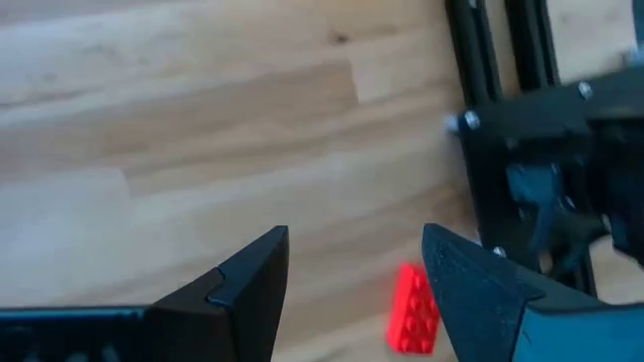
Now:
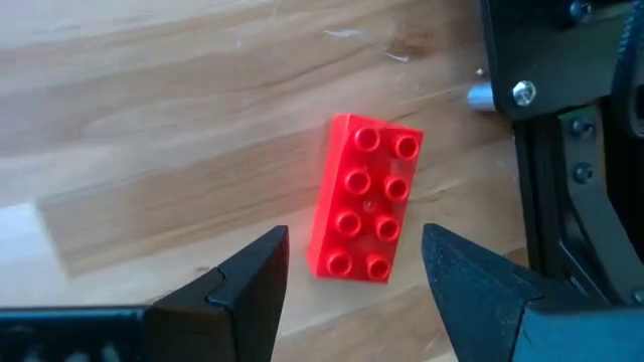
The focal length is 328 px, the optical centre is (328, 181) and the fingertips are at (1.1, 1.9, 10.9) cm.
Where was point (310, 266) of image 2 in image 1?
[389, 346]
